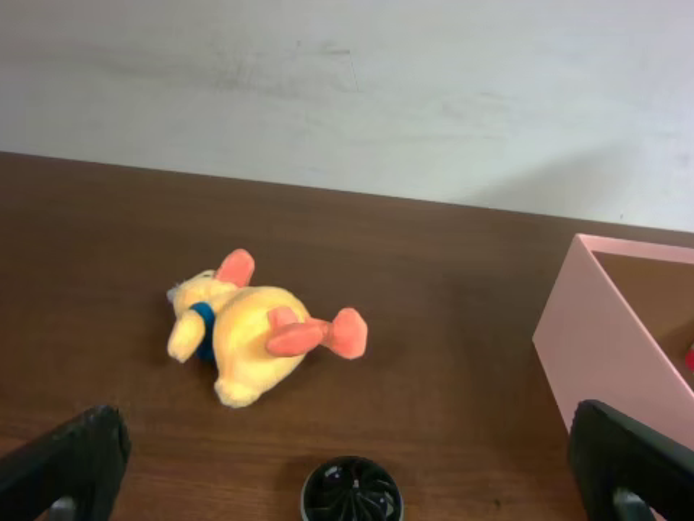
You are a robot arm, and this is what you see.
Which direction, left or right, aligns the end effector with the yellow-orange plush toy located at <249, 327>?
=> left
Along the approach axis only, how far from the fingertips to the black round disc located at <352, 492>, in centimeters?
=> 9.2 cm
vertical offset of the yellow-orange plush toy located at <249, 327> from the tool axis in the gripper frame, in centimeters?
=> down 9.5 cm
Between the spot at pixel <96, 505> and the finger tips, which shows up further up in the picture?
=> the finger tips
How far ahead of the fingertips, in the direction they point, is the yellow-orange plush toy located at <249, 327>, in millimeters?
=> 175 mm
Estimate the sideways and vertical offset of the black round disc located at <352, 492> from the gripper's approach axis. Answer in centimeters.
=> right 0.3 cm / down 13.9 cm
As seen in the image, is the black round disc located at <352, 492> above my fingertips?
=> no
